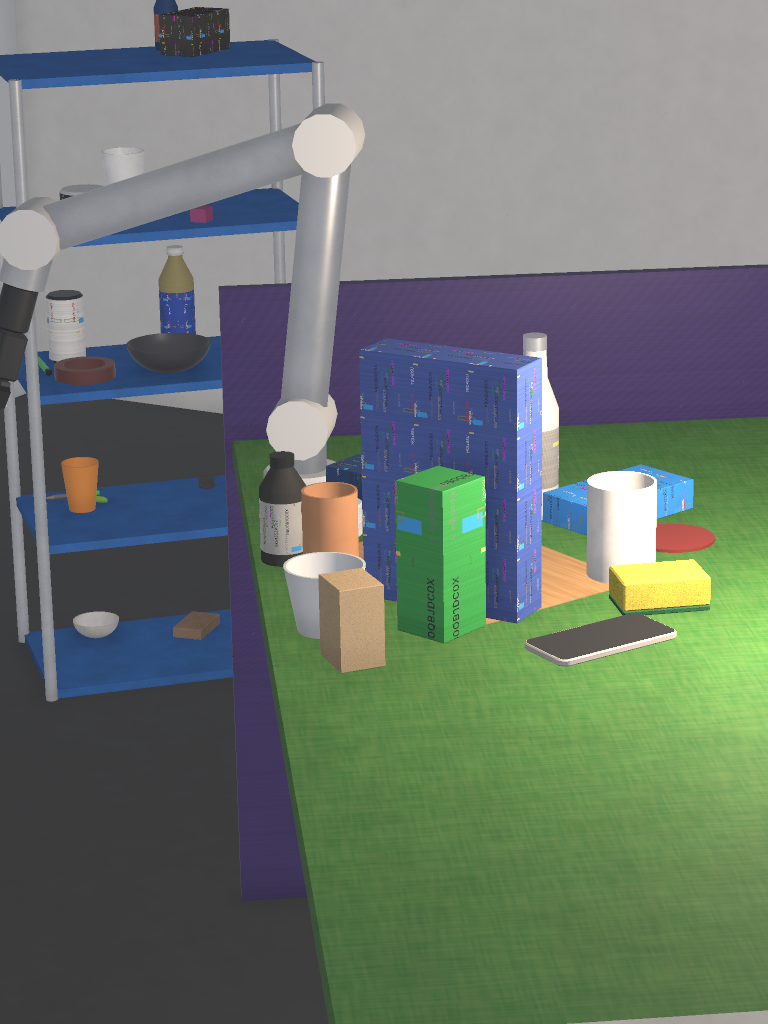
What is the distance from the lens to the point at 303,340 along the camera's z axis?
332.4 cm

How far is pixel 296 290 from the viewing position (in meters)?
3.312

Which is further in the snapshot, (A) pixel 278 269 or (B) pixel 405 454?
(A) pixel 278 269

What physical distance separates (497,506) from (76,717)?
1822 mm

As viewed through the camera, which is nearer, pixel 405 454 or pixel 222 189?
pixel 405 454

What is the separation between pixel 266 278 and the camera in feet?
20.505

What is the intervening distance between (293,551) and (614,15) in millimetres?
2803

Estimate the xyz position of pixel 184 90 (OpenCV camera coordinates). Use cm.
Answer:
(-47.2, -99.8, 621.4)

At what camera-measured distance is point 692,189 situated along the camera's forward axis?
5663 millimetres

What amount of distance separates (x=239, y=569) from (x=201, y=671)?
103.5cm

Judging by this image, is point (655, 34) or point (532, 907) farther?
point (655, 34)

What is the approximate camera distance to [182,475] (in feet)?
19.459

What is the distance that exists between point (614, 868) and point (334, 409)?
119.4cm

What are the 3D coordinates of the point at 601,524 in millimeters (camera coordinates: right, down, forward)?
(252, 14, 3042)

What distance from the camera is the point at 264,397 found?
364.3 cm

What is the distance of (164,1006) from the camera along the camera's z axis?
11.714 ft

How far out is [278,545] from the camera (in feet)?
10.275
